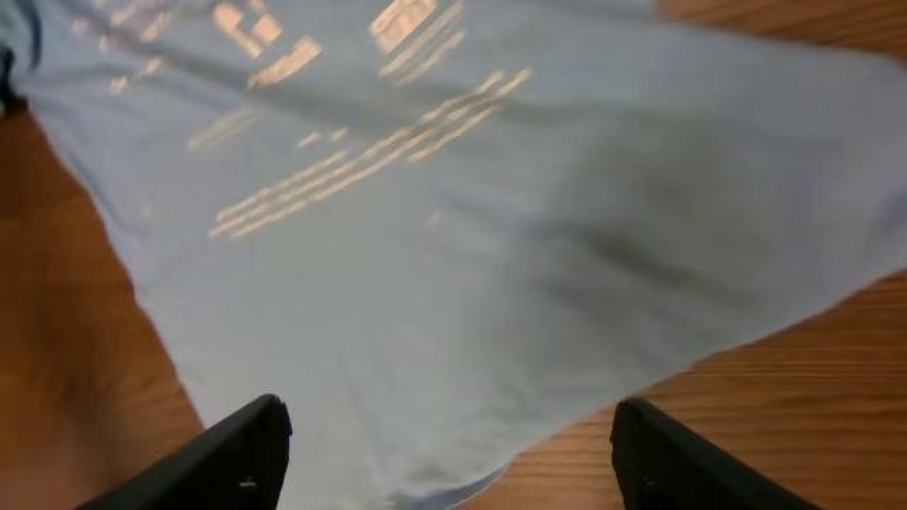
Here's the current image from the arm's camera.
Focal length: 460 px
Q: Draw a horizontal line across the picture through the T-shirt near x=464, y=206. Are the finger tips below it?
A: yes
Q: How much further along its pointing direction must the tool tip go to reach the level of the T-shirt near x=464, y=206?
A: roughly 7.6 inches
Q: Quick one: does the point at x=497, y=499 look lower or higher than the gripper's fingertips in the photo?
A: lower
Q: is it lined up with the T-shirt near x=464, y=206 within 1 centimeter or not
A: no
